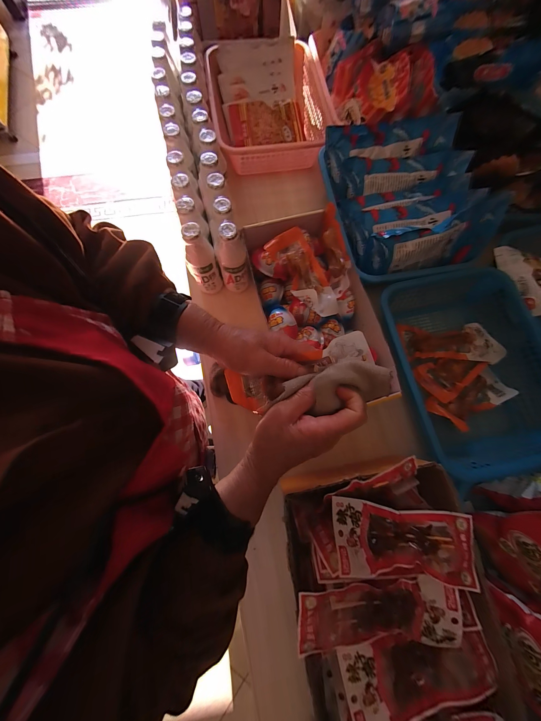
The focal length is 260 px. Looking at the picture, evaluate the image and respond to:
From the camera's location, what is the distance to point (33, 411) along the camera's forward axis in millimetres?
157

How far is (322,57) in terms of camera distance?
66.0 centimetres

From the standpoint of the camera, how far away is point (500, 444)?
443 millimetres

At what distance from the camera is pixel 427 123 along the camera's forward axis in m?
0.52

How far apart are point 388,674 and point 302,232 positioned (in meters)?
0.64

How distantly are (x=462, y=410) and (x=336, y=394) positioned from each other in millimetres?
322

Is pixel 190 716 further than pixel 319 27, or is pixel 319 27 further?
pixel 190 716

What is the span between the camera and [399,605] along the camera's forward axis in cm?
32.7

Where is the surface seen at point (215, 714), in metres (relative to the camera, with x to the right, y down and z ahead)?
(-0.202, 1.311, 0.965)

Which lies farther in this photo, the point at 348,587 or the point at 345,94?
the point at 345,94

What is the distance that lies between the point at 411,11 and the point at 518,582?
101.8cm

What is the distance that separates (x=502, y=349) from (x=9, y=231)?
27.22 inches

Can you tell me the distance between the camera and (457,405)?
46.3cm

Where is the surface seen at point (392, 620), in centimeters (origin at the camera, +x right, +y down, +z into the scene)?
(15.4, 33.0, 33.0)

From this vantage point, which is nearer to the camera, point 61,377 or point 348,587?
point 61,377

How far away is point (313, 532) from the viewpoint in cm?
35.8

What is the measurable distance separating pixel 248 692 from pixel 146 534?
4.328 feet

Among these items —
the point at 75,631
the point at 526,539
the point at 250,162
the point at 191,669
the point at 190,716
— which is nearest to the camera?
the point at 75,631

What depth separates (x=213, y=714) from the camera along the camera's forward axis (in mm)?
964

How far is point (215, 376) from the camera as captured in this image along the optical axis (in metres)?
0.46

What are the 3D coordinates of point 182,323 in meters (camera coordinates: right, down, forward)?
(-0.106, -0.044, 0.314)

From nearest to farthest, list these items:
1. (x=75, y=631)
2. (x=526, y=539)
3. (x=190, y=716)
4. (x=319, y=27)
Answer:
(x=75, y=631) < (x=526, y=539) < (x=319, y=27) < (x=190, y=716)

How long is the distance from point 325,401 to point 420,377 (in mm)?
303
